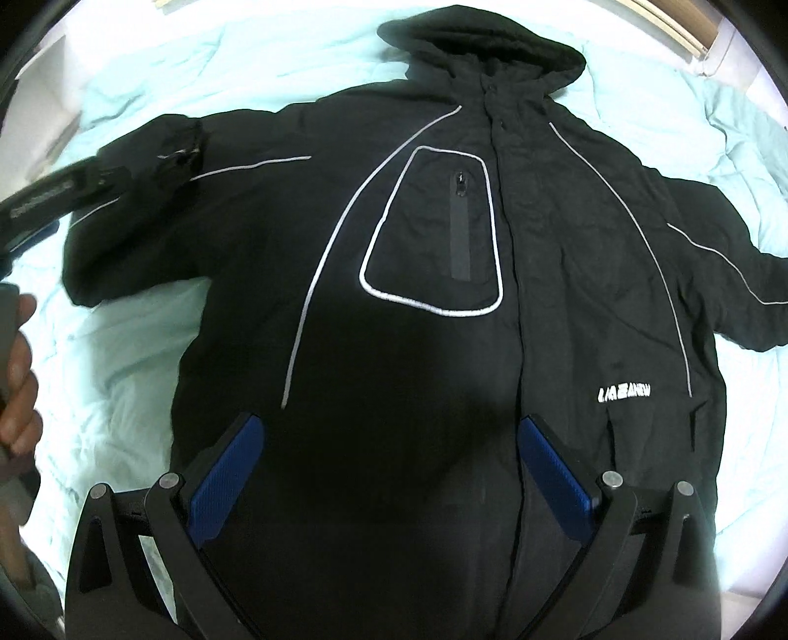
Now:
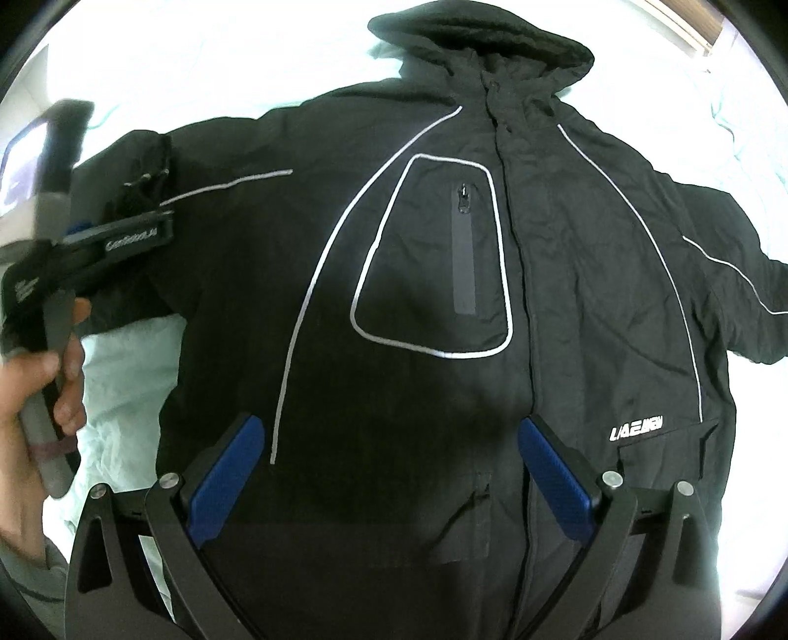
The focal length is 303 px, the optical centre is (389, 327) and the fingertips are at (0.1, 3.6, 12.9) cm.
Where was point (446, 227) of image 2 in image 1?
[445, 207]
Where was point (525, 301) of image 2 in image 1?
[515, 270]
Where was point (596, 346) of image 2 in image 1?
[582, 313]
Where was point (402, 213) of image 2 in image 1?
[406, 194]
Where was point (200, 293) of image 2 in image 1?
[224, 256]
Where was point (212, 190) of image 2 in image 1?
[239, 169]
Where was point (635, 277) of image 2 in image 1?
[620, 257]
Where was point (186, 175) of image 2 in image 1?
[213, 155]
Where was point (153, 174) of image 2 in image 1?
[187, 150]
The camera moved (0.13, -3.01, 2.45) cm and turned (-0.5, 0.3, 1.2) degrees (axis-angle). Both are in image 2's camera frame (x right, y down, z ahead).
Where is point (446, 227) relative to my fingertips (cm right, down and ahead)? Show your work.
In image 1: (445, 207)
Lens distortion: too large to triangulate
Depth by eye ≈ 20.9 cm
Right of the camera ≈ 4.1 cm
Down from the camera ≈ -7.3 cm
Offset = (right, down, depth) - fingertips = (4.1, -7.3, 20.9) - (0.1, 3.6, 12.9) = (4.0, -10.9, 8.0) cm
If I closed now, would that point be between the fingertips? no
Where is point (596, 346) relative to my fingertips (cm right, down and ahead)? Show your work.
In image 1: (582, 313)
Lens distortion: too large to triangulate
Depth by eye ≈ 18.6 cm
Right of the camera ≈ 15.3 cm
Down from the camera ≈ 1.4 cm
Offset = (right, down, depth) - fingertips = (15.3, 1.4, 18.6) - (0.1, 3.6, 12.9) = (15.2, -2.2, 5.7) cm
If I closed now, would that point be between the fingertips? no
